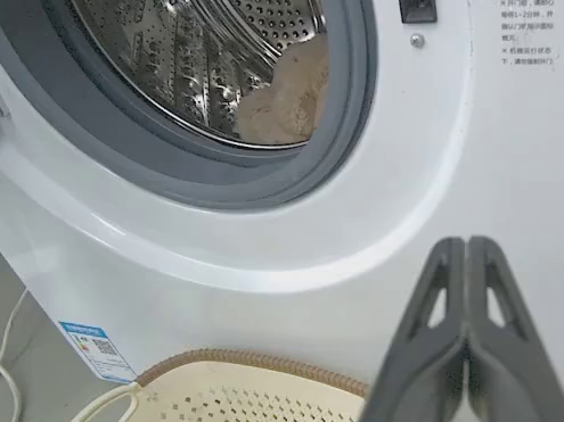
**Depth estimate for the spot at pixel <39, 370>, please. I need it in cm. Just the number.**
93.0

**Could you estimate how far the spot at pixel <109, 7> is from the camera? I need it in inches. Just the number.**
23.3

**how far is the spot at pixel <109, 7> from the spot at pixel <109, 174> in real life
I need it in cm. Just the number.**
16.0

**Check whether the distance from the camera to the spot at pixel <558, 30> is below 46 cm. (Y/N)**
Y

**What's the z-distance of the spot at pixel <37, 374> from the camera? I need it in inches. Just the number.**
36.4

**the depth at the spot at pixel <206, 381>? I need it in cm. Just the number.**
62.9

